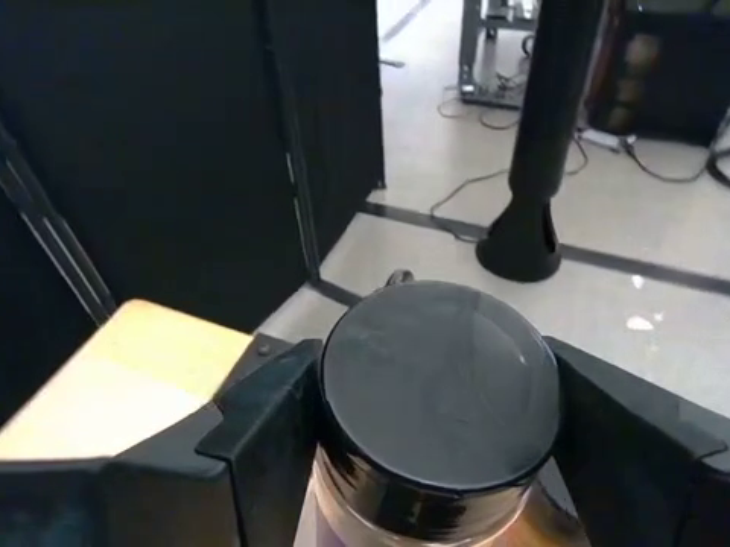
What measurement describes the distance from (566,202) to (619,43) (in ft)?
2.19

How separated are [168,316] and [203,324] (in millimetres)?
27

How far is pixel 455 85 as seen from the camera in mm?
2444

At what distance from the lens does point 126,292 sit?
905 millimetres

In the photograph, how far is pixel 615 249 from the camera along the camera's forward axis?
61.14 inches

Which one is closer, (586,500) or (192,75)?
(586,500)

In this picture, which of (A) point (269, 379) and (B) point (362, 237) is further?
(B) point (362, 237)

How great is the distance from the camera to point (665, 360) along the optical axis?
1.25 meters

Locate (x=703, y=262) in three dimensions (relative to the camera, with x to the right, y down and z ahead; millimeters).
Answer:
(1046, -35, 1491)

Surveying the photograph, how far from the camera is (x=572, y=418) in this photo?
0.280ft

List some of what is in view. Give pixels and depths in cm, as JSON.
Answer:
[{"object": "dark-lidded jar", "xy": [438, 385], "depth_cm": 8.7}]

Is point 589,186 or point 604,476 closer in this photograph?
point 604,476

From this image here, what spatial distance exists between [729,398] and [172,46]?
1.42m

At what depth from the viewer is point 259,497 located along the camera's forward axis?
0.231 feet

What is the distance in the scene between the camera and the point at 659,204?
1.70 metres

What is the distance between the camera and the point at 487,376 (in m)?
0.09

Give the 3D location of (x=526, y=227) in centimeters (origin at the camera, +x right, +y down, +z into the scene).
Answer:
(46.6, -13.3, 140.9)

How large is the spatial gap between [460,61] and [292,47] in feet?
5.41
